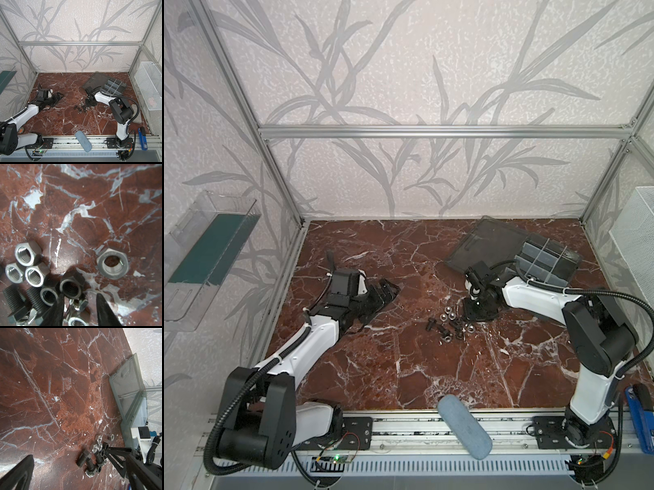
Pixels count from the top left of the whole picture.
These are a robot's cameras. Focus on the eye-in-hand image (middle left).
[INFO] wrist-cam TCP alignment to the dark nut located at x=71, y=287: Left 0.8 centimeters; up 0.7 centimeters
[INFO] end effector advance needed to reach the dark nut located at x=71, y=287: 0.7 centimeters
